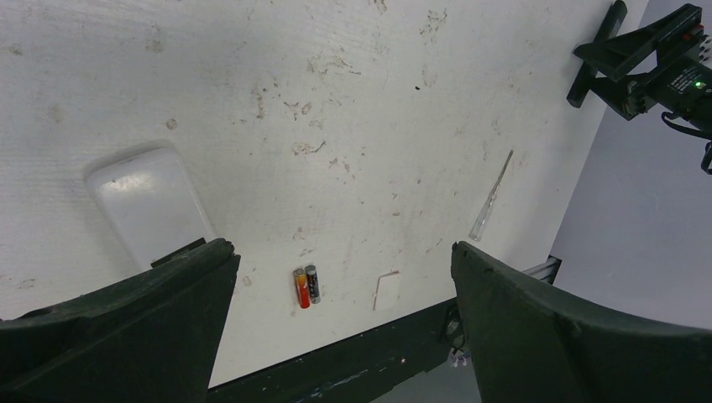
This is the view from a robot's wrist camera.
the reddish-brown battery located at (300, 276) horizontal offset from tool tip: 4.6 cm to the left.
